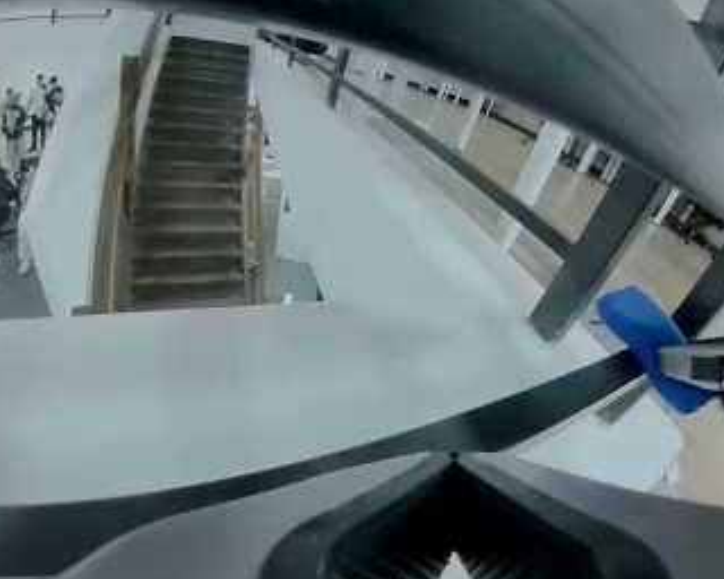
**Question:** Give the pixel coordinates of the cloth.
**Answer:** (636, 322)

**Question:** Estimate the distance from the camera to pixel (639, 14).
**Answer:** about 119 millimetres

**Question:** Need to know if pixel (510, 204) is further from the camera than pixel (245, 57).
**Answer:** no

